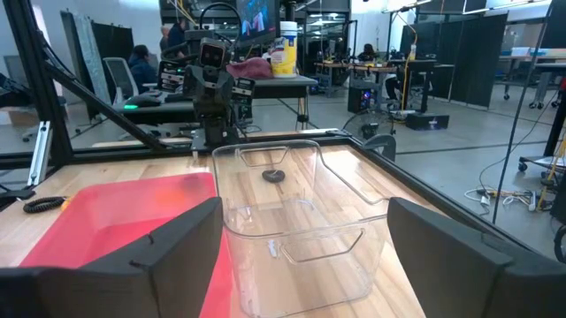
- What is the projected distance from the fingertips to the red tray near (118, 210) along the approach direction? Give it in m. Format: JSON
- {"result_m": 0.280}
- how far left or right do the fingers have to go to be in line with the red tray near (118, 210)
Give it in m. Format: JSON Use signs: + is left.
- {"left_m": 0.258}
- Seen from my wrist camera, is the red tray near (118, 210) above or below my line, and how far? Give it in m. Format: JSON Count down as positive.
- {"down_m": 0.167}
